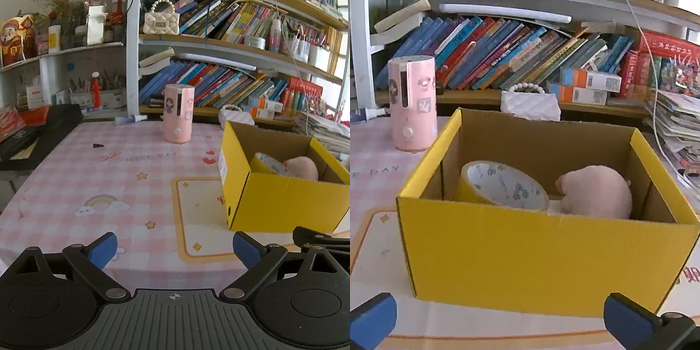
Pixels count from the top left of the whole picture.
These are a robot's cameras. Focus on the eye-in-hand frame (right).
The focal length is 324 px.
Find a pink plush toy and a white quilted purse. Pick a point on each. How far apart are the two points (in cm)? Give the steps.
Pink plush toy: at (596, 198), depth: about 32.1 cm
White quilted purse: at (531, 104), depth: about 64.7 cm
Gap in the image plane: about 22.2 cm
Depth gap = 64.7 - 32.1 = 32.6 cm
Total distance = sqrt(gap in the image plane^2 + depth gap^2) = sqrt(22.2^2 + 32.6^2) = 39.4 cm
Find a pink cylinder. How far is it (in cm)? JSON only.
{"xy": [412, 103], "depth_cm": 50.1}
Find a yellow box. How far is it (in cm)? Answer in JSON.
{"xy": [545, 259], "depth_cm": 24.7}
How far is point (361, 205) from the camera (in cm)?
41.6
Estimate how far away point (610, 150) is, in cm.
40.1
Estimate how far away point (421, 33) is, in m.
0.669
